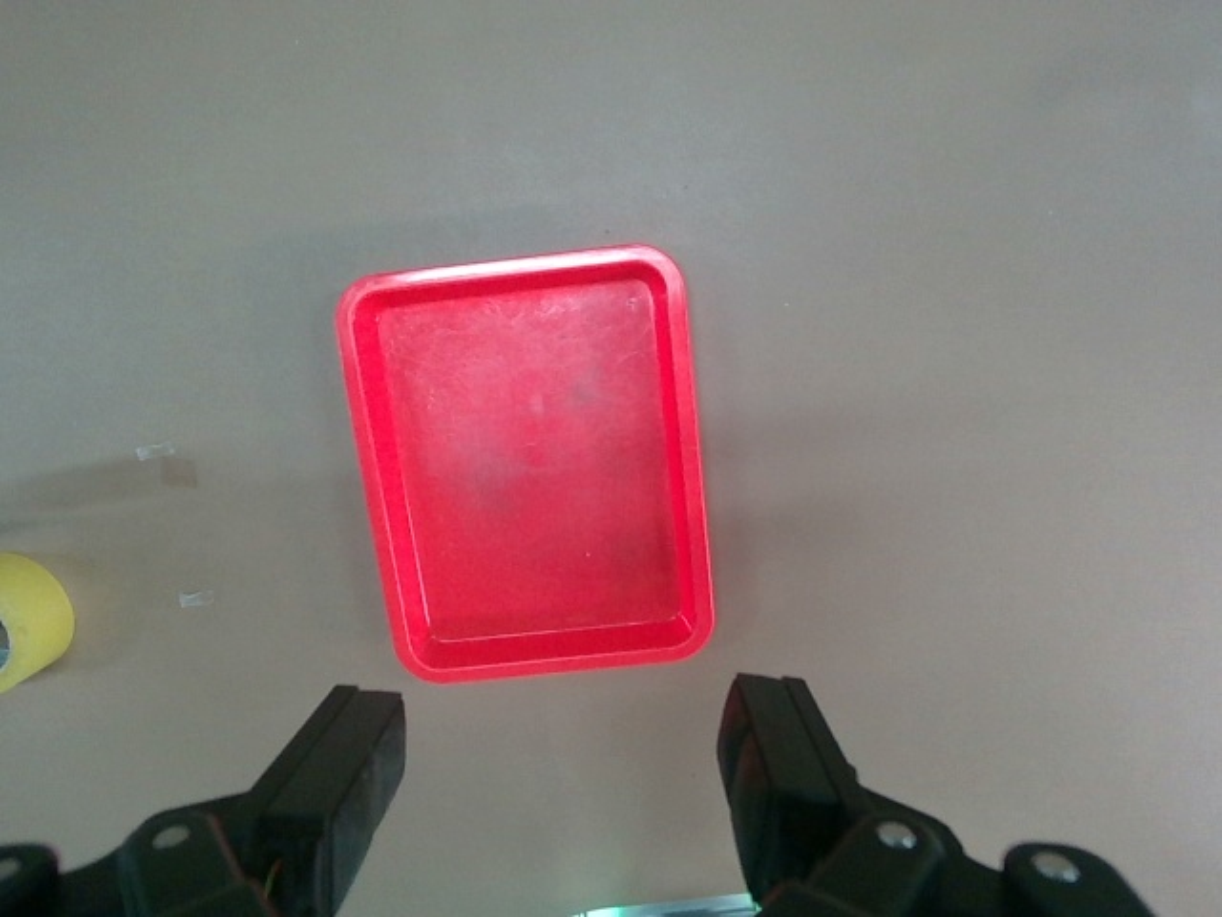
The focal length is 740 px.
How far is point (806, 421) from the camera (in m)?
0.594
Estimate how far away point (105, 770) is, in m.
0.667
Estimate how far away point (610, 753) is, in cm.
65.8
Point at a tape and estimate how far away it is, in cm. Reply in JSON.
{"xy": [35, 610], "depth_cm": 60.3}
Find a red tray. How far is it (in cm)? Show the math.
Location: (524, 392)
Endpoints: (506, 261), (548, 671)
Size in pixels = √((548 − 506)² + (671 − 261)²) = 412 px
True size ≈ 33.1 cm
Depth = focal length × true size ÷ size in pixels = 740 × 33.1 ÷ 412 = 59.5 cm
